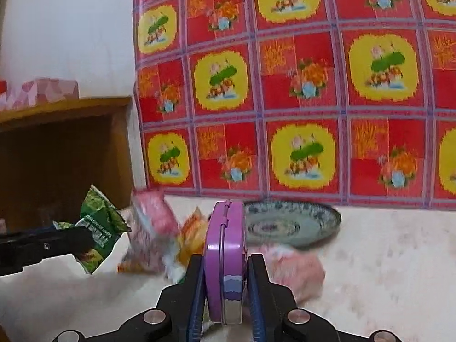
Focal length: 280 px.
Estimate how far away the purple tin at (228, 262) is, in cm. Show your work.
True span ≈ 1.6 cm
Endpoints: (204, 261), (245, 263)
Span in the image = √((245 - 204)² + (263 - 261)²) = 41 px
Distance = focal length · true span / span in the image = 280 · 1.6 / 41 = 10.9 cm
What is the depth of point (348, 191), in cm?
43.6
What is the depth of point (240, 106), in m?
0.484
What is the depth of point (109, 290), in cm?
26.1
